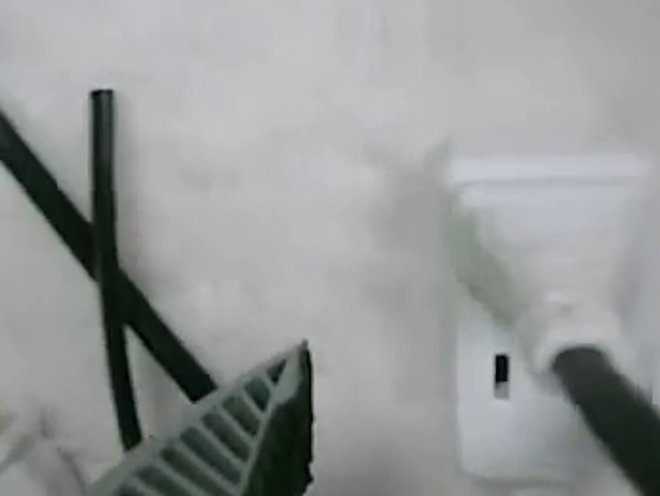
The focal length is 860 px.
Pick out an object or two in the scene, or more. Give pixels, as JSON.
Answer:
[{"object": "white plug", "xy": [515, 281]}, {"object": "white socket block", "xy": [605, 243]}]

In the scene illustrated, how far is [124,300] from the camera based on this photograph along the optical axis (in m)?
0.161

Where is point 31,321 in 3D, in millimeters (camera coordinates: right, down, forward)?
(-58, 14, 169)

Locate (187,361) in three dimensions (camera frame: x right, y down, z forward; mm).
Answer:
(-26, 21, 162)

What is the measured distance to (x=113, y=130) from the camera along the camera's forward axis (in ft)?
0.508

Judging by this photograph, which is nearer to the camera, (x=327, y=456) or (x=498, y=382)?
(x=498, y=382)

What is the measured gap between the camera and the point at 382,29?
14.0cm

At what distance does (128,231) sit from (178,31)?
3.8 centimetres

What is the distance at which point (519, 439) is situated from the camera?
130 millimetres

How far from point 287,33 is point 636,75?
2.24 inches

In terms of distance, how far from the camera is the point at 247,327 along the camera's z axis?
15.8 cm

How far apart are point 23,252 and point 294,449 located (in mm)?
77

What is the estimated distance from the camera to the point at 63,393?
172mm

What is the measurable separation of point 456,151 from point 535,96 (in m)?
0.015

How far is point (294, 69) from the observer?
0.475 ft

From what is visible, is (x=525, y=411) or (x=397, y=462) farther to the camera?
(x=397, y=462)

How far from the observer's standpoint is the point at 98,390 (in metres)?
0.170
